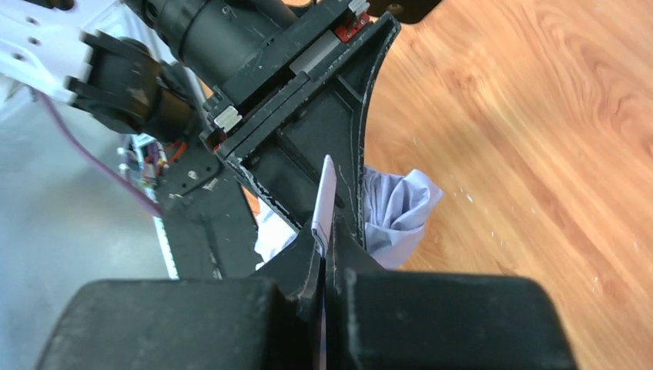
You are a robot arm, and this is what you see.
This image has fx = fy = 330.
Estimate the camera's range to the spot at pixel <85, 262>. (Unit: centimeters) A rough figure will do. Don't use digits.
Forty-six centimetres.
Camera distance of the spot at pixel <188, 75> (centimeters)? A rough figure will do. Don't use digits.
Forty-seven centimetres.
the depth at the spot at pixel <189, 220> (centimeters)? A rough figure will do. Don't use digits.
Forty-one centimetres.
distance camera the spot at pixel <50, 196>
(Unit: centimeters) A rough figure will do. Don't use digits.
Fifty-two centimetres.
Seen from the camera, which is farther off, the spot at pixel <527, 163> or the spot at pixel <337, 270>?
The spot at pixel <527, 163>.
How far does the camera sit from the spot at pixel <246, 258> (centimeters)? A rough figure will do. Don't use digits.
Thirty-eight centimetres.
